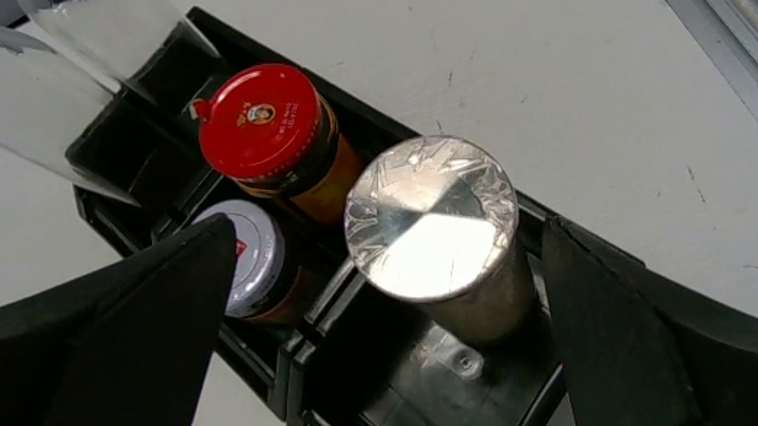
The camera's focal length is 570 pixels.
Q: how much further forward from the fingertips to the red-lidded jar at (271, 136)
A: Approx. 4.1 inches
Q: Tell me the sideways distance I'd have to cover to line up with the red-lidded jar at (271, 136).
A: 2.5 inches left
